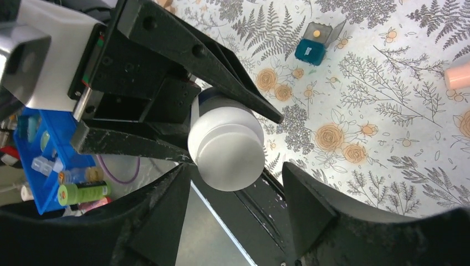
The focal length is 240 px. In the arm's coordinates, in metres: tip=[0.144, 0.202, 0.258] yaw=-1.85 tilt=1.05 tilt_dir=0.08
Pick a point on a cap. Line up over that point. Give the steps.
Cap: at (229, 160)
Where the gripper would land: (236, 165)
Offset right in the picture: about 0.005 m (measured in the arm's xy plane; from this camera angle, the point appears left of the landing spot)
Offset up in the picture: about 0.002 m
Picture right, in the arm's axes = (cos(yaw), sin(yaw)) = (cos(-1.85), sin(-1.85)) = (-0.276, -0.961)
Picture up, in the arm's axes = (-sin(yaw), cos(yaw)) = (0.961, -0.276)
Move = offset right * picture right + offset up * picture up = 0.005 * (-0.276, -0.961) + 0.002 * (0.961, -0.276) = (0.001, -0.005) m
New position = tip + move = (0.144, 0.202) + (0.001, -0.005) = (0.145, 0.197) m
Distance to move = sqrt(0.001^2 + (-0.005)^2) = 0.005 m
Lined up already (within 0.02 m)? 0.005 < 0.02, so yes
